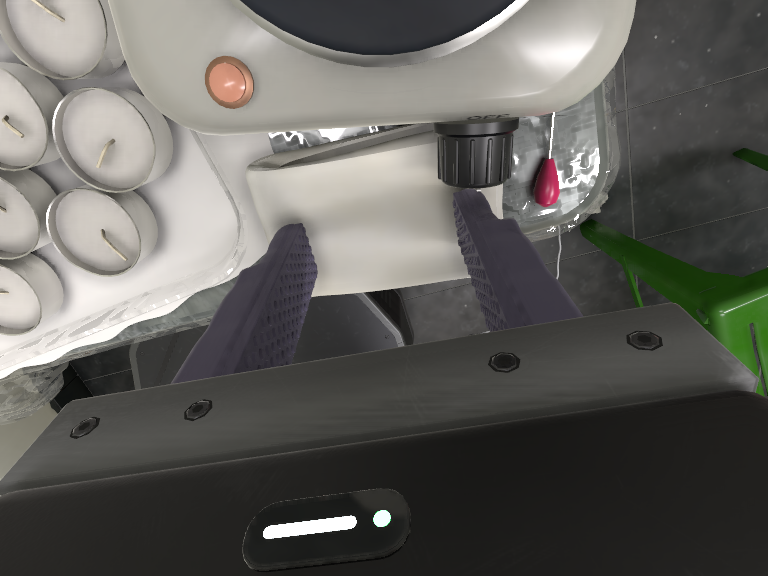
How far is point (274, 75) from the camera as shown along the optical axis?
114 millimetres

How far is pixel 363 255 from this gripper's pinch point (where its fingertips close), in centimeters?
1.4

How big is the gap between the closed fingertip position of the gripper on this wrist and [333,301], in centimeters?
65.2

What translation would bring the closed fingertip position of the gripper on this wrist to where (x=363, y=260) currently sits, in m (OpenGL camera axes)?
(-0.008, -0.010, -0.007)

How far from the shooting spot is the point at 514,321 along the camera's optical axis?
9.5 cm

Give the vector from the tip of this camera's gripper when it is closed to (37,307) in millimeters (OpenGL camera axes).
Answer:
(-154, -31, -13)

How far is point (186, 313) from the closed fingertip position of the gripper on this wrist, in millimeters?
104

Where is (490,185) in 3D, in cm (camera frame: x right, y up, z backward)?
(3.4, 3.3, -14.2)

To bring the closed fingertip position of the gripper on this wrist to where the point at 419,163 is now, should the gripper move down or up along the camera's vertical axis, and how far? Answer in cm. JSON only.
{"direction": "up", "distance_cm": 2.4}

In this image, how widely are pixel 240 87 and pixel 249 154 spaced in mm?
69

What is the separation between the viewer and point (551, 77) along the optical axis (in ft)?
0.37

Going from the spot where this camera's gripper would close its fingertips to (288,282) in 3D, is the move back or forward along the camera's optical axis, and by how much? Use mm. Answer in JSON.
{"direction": "back", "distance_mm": 36}

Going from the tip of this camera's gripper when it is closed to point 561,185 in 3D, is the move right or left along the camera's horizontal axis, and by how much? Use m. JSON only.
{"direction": "right", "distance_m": 0.074}

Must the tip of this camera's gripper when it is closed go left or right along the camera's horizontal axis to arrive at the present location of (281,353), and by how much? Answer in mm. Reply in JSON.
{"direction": "left", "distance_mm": 30}

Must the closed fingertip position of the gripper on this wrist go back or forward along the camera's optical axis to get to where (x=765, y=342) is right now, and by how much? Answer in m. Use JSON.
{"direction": "forward", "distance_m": 0.478}

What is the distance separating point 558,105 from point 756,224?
46.87 inches

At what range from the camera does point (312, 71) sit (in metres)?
0.11

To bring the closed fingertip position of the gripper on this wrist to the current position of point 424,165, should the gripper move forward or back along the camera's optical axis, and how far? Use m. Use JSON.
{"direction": "back", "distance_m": 0.019}

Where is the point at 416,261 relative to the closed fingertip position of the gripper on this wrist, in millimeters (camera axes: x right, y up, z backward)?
(15, -11, -7)

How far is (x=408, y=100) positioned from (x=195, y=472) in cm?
9.8
